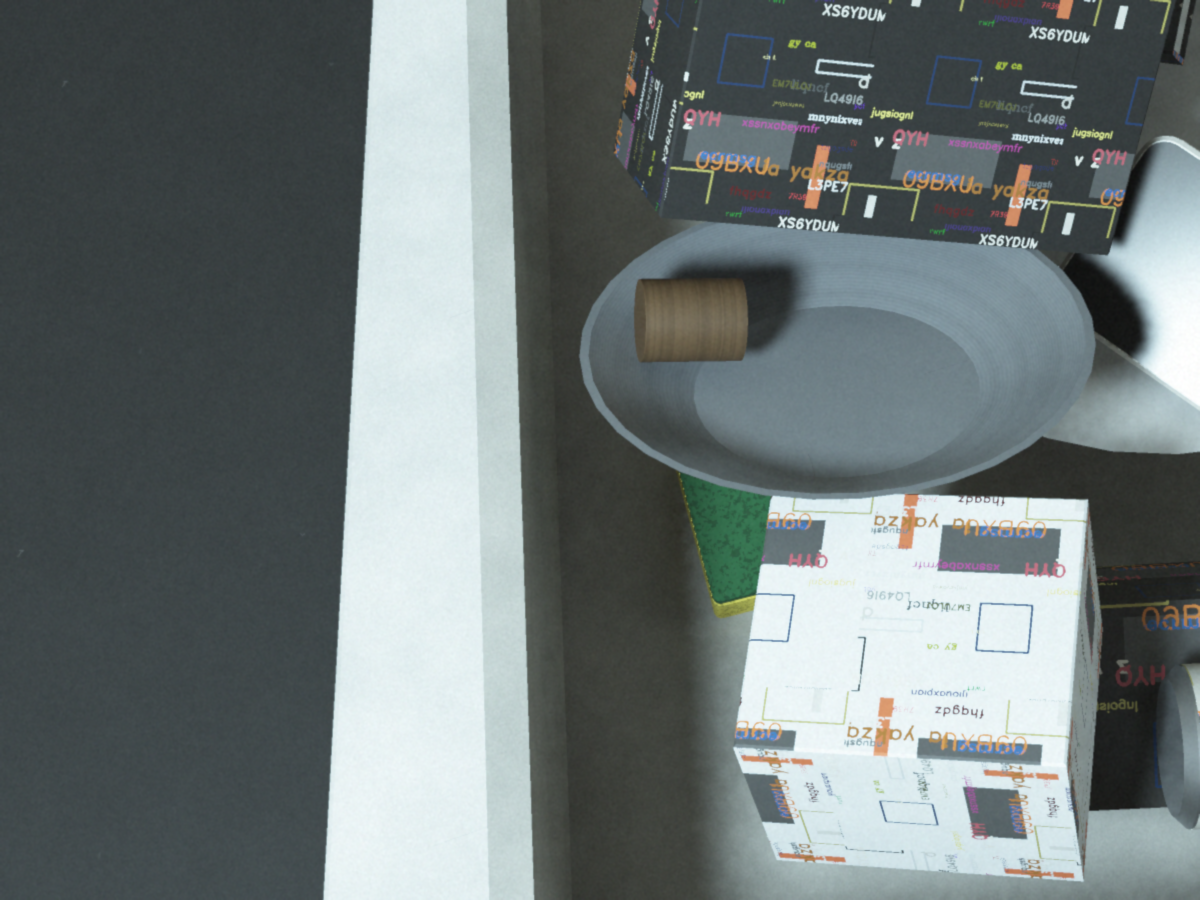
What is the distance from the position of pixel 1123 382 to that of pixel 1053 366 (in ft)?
0.298

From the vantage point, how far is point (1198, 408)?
2.995 ft

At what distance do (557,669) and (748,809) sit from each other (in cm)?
8.8

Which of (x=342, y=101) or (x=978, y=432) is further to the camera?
(x=342, y=101)

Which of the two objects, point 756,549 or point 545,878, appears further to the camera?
point 756,549

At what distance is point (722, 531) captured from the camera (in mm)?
957

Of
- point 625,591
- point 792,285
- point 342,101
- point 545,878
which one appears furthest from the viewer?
point 342,101

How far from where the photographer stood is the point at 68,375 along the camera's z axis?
1.853m

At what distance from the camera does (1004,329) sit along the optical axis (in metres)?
0.881

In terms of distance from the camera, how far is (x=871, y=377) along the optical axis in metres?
0.877

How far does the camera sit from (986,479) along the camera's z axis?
986mm

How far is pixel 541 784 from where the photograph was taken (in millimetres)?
836

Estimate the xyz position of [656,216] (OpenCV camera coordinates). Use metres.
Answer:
(0.022, -0.091, 1.027)

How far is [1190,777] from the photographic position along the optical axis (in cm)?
82.4

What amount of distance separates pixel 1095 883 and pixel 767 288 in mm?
244

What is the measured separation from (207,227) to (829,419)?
1.091 meters

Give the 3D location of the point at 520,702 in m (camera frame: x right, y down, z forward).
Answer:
(-0.024, 0.077, 0.801)
